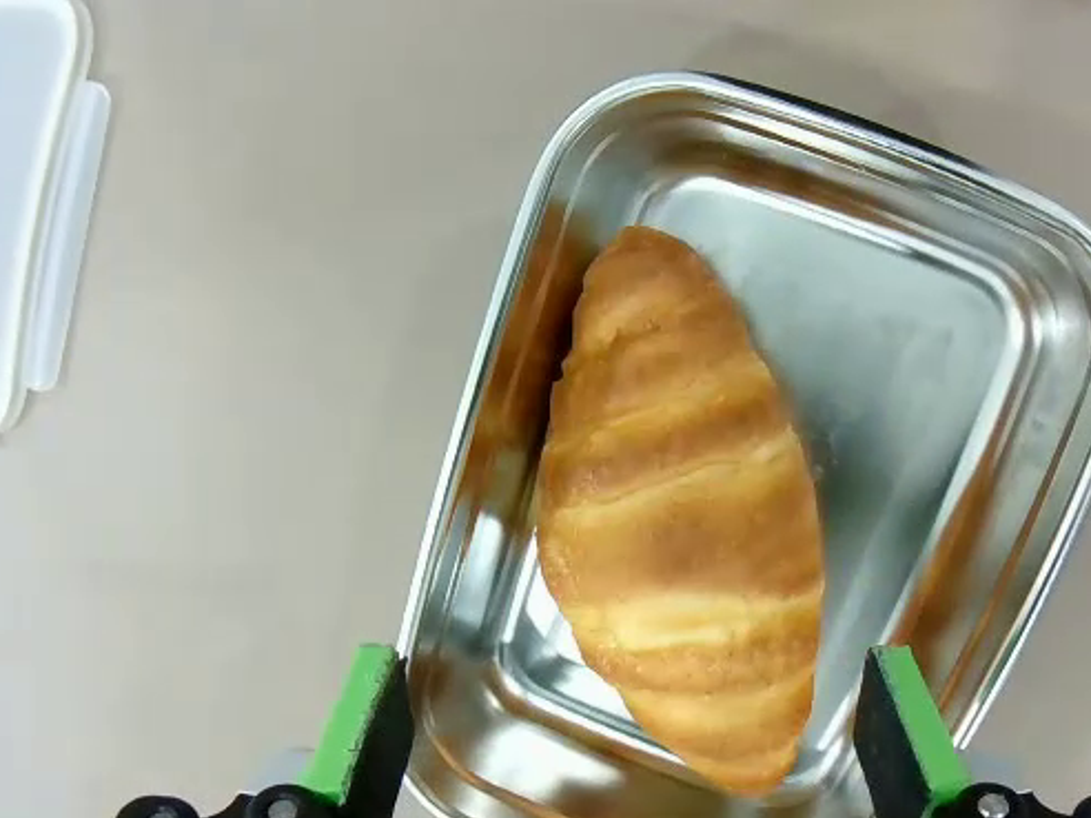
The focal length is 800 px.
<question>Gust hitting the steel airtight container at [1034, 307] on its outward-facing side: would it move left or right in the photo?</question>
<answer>Left</answer>
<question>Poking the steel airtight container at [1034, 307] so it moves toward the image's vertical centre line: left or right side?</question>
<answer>Right</answer>
